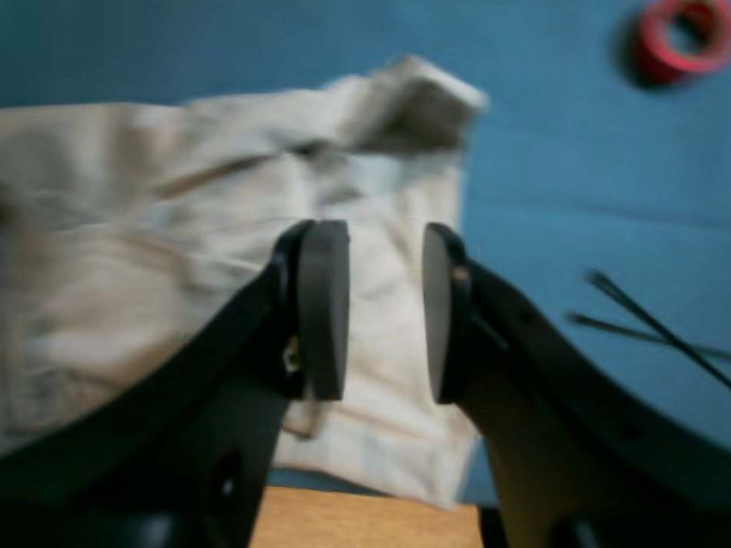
Query: From this vantage point, how far off is the surface at [209, 297]? Use inches.
Result: 7.7 inches.
Query: How far is it from the shirt located at [145, 252] over to the surface at [576, 243]? Use inches.
Result: 8.6 inches.
Query: How far does the shirt located at [145, 252] lie from the point of view of this shot? Use inches.
Result: 7.9 inches.
Query: Pick the nearer of the surface at [728, 399] and the surface at [531, 330].
Result: The surface at [531, 330].
Query: How far does the surface at [209, 297] sit from the surface at [728, 399]? Use inches.
Result: 11.2 inches.
